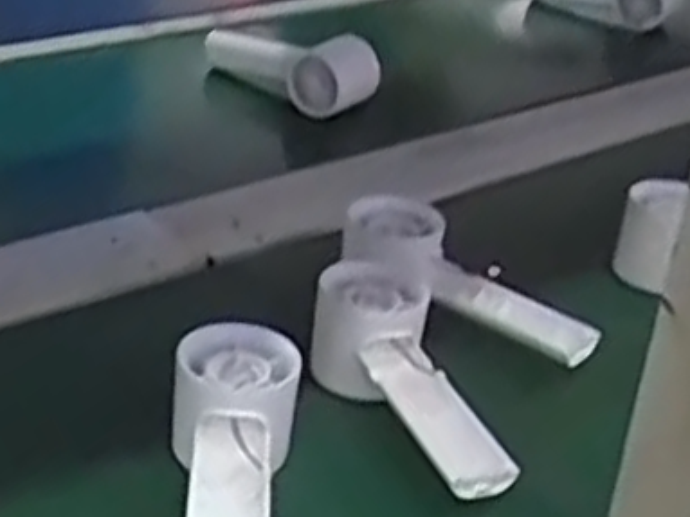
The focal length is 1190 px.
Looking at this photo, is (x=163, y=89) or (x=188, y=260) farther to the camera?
(x=163, y=89)

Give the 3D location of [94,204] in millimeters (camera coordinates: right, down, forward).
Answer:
(-237, -52, 1117)

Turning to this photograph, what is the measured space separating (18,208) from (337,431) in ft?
1.977

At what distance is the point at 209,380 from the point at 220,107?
569 millimetres

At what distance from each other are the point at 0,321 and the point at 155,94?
0.472 meters

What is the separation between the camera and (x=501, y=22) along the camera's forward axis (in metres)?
1.514

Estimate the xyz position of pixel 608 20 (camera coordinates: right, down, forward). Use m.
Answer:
(0.293, -0.266, 1.386)

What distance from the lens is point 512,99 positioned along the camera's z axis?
62.64 inches

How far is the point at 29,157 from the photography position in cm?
107.8

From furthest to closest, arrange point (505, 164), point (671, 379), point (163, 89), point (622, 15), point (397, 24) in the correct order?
point (397, 24)
point (622, 15)
point (163, 89)
point (505, 164)
point (671, 379)

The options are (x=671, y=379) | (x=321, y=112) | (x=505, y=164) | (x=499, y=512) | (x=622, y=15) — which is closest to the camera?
(x=671, y=379)

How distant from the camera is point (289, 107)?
3.418 feet

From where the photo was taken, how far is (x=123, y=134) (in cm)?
110.8

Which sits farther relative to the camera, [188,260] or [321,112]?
[321,112]

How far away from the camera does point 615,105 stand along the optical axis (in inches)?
30.78

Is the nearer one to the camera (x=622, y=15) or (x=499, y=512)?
(x=499, y=512)

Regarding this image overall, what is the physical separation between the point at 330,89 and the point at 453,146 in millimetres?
149

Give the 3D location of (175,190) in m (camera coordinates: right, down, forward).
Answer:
(-0.157, -0.064, 1.101)

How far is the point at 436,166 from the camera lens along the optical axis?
88.2cm

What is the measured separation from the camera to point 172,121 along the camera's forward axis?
1092 millimetres

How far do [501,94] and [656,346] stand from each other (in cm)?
114.6

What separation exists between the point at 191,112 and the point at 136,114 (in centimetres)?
5.4

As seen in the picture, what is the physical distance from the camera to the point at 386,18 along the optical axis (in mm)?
1711
